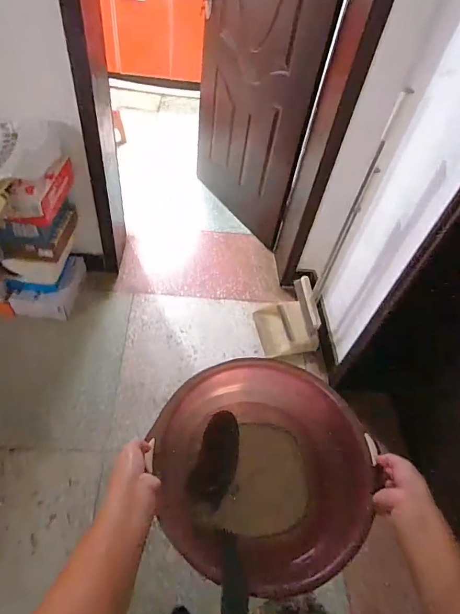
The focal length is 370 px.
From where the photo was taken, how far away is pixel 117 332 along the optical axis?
5.599 ft

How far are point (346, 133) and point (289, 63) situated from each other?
0.445 metres

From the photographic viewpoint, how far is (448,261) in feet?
3.083

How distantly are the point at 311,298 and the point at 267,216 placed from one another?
2.124ft

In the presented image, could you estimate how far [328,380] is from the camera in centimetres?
161.4

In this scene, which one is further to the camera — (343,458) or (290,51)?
(290,51)

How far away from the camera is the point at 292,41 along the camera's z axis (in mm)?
1493

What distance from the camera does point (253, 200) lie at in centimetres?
209.1

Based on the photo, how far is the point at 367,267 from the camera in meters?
1.364

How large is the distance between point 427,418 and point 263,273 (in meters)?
1.116

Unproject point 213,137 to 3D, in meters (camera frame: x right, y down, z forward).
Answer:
(-0.101, -1.011, 2.206)

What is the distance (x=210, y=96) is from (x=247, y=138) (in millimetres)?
345

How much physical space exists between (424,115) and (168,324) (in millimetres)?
1243

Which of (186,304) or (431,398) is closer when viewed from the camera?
(431,398)

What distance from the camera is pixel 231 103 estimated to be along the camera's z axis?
197.3cm

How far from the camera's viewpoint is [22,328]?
1.670 m

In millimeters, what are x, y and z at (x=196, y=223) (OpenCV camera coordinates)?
(-203, -512, 2258)

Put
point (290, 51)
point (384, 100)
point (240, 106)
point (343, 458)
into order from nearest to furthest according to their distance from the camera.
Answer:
point (343, 458) < point (384, 100) < point (290, 51) < point (240, 106)

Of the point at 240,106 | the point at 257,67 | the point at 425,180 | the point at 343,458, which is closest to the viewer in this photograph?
the point at 343,458

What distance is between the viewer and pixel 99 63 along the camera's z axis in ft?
4.200

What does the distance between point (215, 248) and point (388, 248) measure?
106.1 cm

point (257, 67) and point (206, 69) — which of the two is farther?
point (206, 69)

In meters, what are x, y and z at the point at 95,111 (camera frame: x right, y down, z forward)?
(-0.470, -0.684, 1.297)
